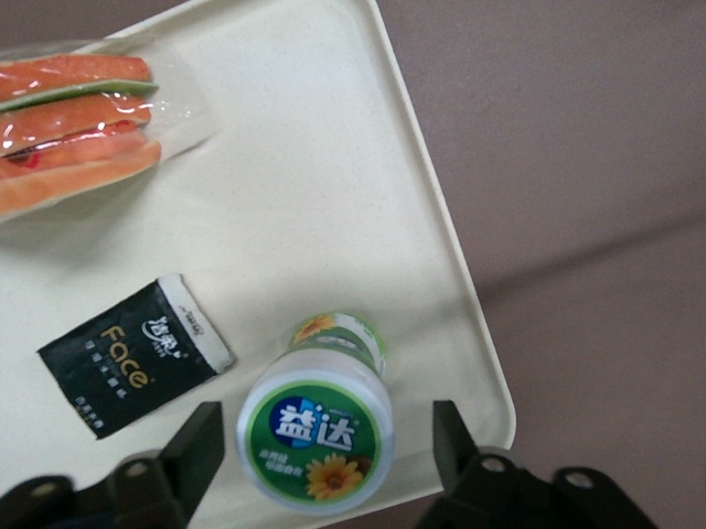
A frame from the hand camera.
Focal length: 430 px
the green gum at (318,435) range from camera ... 138 millimetres
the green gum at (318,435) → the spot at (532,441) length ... 144 millimetres
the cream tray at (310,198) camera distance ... 213 millimetres
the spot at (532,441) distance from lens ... 226 millimetres
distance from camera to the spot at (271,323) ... 222 millimetres
